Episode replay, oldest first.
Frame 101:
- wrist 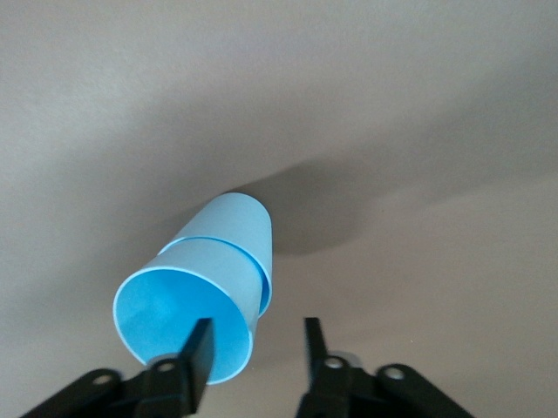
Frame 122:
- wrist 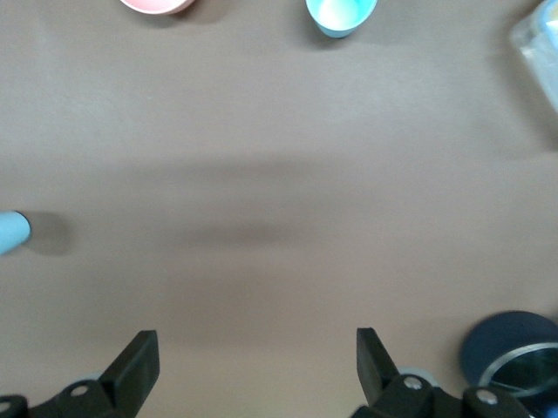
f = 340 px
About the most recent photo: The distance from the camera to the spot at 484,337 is 489 mm.
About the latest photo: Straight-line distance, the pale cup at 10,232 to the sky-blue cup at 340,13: 592 mm.
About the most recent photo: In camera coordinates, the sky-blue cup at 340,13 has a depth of 432 mm.
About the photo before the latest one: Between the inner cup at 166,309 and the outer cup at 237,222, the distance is 65 mm.
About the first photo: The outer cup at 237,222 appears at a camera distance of 211 mm.
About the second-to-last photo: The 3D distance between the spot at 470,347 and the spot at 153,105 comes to 359 mm.
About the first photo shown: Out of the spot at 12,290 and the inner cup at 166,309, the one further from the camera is the spot at 12,290.
